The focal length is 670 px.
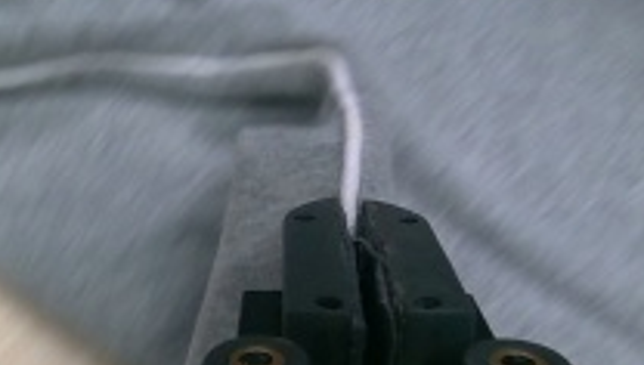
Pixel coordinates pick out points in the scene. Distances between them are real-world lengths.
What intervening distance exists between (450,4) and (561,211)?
83mm

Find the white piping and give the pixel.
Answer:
[348,134]

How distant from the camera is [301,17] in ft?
0.734

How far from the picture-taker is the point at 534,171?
212 millimetres

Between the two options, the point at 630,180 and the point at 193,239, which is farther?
the point at 630,180

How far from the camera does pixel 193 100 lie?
178 mm

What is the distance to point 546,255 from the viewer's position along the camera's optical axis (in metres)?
0.197

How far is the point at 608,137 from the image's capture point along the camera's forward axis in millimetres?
224

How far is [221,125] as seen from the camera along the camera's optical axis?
0.581 feet

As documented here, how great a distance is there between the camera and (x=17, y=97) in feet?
0.547

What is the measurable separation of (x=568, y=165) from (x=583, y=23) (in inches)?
2.49

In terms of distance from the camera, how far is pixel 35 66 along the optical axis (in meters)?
0.172

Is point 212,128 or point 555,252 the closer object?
point 212,128

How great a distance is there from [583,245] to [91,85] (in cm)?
14.6

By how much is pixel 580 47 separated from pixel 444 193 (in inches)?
3.35

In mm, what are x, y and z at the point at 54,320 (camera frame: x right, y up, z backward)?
(-68, -35, -165)

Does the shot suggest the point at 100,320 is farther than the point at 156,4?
No

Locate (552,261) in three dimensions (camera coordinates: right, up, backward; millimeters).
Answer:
(66, -23, -196)

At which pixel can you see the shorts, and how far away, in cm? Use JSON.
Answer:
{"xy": [568, 88], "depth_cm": 23.1}
